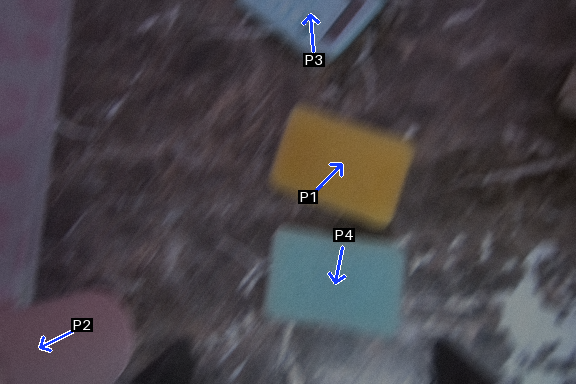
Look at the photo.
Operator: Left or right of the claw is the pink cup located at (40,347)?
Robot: Left.
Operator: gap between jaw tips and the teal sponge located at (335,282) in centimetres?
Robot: Approximately 11.0 centimetres.
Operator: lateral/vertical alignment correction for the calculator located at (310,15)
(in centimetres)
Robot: 0.0 centimetres left, 13.2 centimetres up.
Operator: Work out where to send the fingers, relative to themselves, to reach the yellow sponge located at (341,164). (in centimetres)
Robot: 2.5 centimetres right, 2.7 centimetres up, 13.9 centimetres forward.
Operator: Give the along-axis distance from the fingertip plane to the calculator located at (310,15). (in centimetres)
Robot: Approximately 20.3 centimetres.
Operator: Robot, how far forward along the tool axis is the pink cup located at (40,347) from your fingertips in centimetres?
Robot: Approximately 5.2 centimetres.
